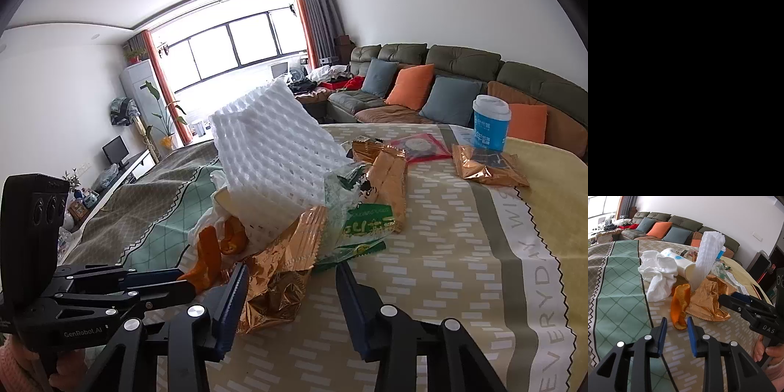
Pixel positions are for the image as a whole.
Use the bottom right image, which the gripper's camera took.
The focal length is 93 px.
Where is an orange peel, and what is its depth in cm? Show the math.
Location: (680, 307)
Opposite edges: (677, 329), (683, 284)
Span in the image = sqrt((683 - 677)**2 + (329 - 284)**2) = 45 px
Actual span ~ 6.3 cm
Depth = focal length * actual span / span in the image = 93 * 6.3 / 45 = 13.0 cm
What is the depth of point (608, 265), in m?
0.153
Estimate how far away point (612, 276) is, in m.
0.148
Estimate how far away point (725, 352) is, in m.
0.061
